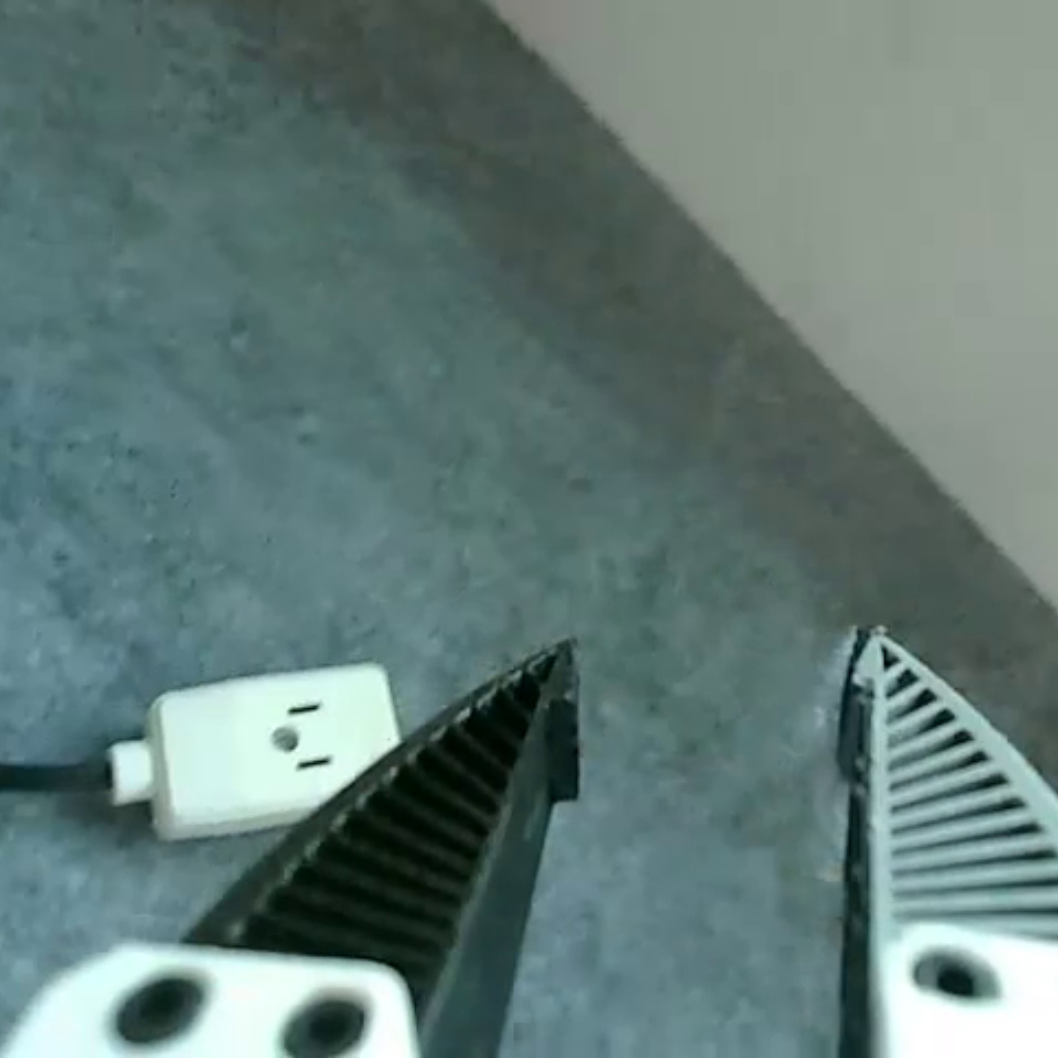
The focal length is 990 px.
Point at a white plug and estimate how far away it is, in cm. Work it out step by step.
Pixel: (236, 754)
Opposite edges: (243, 680), (265, 828)
Span in the image = sqrt((265 - 243)^2 + (828 - 680)^2) = 150 px
True span: about 3.1 cm
Depth = focal length * true span / span in the image = 990 * 3.1 / 150 = 20.5 cm
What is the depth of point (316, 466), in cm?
27.1
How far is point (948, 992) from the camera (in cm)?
7.3
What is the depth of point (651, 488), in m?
0.332
